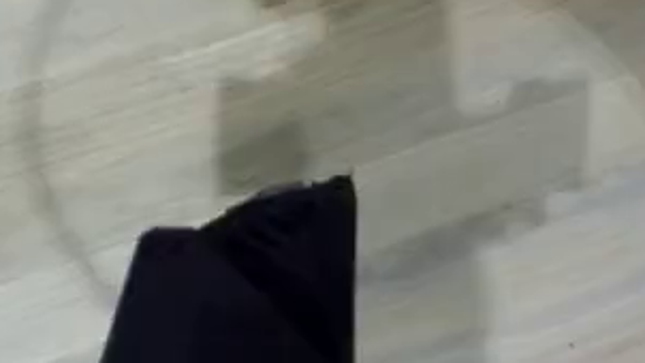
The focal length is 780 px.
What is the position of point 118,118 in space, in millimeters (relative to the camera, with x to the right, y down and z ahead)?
(-102, -32, 395)

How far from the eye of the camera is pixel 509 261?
0.423 m

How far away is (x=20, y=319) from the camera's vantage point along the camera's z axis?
414mm

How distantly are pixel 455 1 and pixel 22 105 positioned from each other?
22.4cm

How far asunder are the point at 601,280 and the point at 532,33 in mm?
143

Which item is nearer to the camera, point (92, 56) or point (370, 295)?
point (92, 56)

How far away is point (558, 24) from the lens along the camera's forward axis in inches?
15.65

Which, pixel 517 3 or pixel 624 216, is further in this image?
pixel 624 216

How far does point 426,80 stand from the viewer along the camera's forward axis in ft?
1.312

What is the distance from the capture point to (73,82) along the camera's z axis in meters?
0.390

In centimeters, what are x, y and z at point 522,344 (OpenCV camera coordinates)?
(11.1, 9.0, 43.3)

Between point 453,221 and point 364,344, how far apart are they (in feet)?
0.273

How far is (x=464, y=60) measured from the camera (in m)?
0.399

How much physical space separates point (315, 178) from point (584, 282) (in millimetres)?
161

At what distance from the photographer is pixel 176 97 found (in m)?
0.395

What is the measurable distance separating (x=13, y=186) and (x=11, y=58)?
0.064m

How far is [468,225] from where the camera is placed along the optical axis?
1.368ft

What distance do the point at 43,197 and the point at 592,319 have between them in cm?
30.1

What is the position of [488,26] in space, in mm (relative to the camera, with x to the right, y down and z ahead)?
(86, -80, 396)

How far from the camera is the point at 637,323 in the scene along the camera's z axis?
0.434 meters
